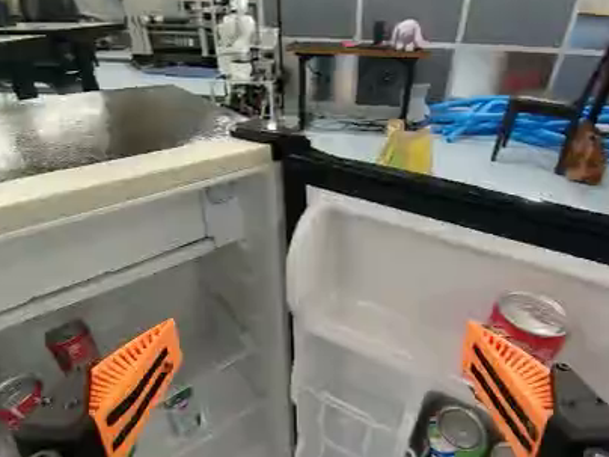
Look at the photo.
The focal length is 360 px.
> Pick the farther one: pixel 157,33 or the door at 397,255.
pixel 157,33
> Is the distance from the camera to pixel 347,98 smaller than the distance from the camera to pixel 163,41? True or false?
True
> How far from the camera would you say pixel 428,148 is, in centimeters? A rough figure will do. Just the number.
218
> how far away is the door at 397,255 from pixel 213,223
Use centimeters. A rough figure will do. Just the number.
26
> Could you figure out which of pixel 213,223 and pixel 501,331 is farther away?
pixel 213,223
